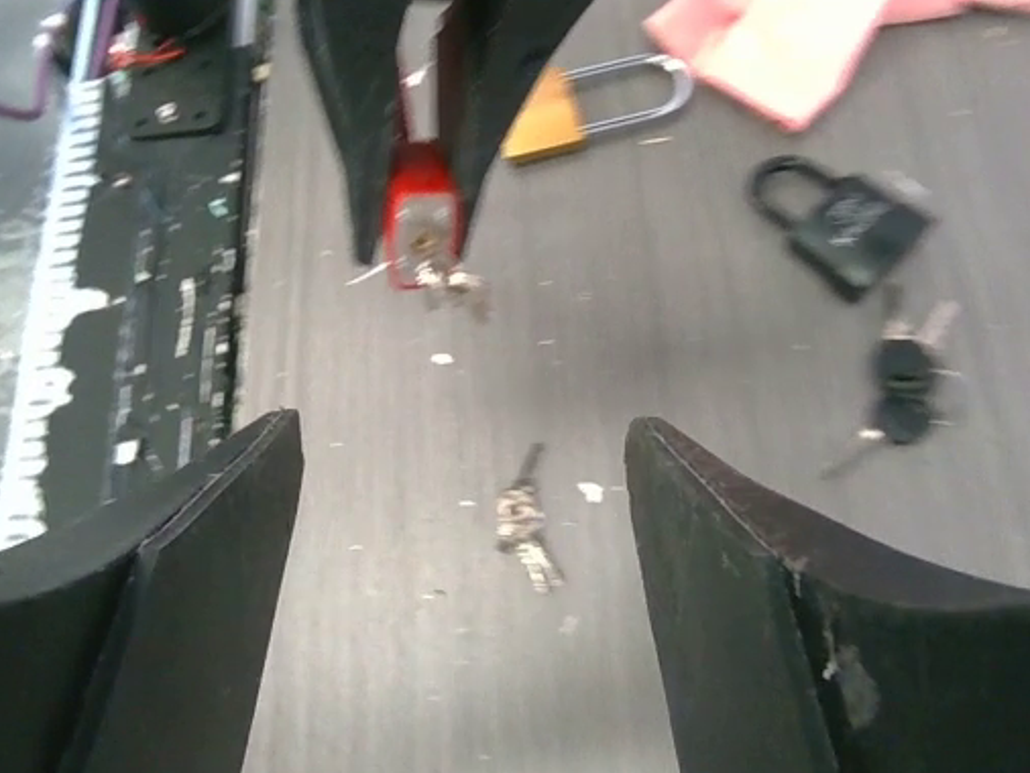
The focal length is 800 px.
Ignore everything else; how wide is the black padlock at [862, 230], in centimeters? That'd be about 5.2 cm.
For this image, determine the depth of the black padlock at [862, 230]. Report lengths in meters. Depth: 0.402 m.
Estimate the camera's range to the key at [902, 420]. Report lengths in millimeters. Around 385 mm.
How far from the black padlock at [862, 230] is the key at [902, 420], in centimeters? About 9.6 cm.
